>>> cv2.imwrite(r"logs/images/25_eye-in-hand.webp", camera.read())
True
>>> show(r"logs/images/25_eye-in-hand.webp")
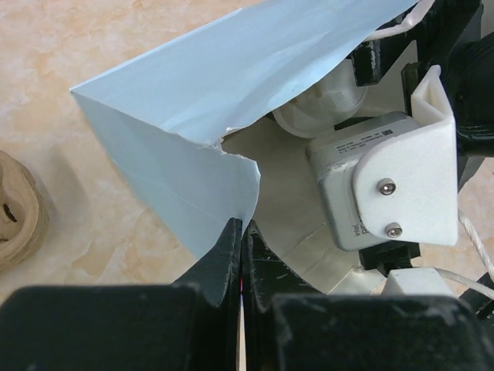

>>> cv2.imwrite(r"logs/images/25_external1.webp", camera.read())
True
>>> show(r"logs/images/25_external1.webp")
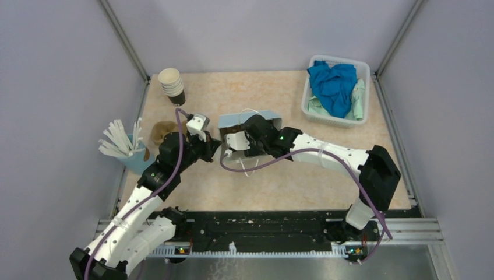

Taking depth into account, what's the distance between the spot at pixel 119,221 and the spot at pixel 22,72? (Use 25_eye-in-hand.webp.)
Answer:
Just about 0.214 m.
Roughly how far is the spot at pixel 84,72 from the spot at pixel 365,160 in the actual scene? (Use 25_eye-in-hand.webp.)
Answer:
Best guess: 0.390 m.
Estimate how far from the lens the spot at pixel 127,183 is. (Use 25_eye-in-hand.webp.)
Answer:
Looks like 0.357 m.
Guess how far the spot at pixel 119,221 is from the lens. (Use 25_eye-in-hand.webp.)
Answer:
0.343 m or so.
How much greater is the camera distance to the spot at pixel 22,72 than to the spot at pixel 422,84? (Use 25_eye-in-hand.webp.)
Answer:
About 0.250 m.
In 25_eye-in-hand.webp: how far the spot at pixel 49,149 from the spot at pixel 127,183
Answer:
Roughly 0.091 m in a straight line.
